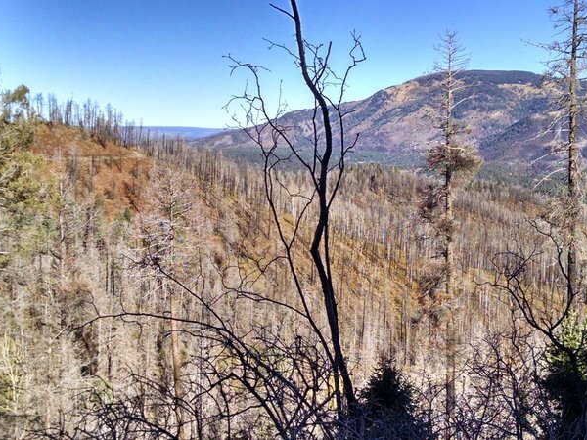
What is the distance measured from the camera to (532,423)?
2.11 meters

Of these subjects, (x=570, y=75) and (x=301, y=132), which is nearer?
(x=301, y=132)

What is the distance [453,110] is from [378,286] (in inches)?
2092

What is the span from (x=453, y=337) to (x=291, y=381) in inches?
342

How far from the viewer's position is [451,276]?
374 inches

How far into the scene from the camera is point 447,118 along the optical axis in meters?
9.68

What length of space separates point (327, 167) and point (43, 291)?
11705 mm

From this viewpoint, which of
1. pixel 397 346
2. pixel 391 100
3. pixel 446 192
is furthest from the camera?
pixel 397 346

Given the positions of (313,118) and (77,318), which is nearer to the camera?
(313,118)

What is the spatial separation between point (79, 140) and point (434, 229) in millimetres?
78204

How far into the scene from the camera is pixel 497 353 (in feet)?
7.20

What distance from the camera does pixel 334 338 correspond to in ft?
4.96

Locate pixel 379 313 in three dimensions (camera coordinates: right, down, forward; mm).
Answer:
(10729, 11668, 52671)

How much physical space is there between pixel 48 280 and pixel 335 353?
1025 cm

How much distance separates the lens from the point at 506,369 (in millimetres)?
2045

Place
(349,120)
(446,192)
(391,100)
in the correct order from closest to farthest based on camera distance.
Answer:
(349,120), (391,100), (446,192)

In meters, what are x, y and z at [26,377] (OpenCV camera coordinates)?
(-6.75, 4.00, 10.83)

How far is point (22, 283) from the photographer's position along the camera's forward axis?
773 centimetres

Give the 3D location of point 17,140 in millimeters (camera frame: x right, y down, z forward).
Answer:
(-5735, -1657, 8887)

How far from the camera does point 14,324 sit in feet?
27.7

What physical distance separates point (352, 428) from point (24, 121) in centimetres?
1031

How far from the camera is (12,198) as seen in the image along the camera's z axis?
824cm

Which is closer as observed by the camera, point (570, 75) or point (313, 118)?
point (313, 118)
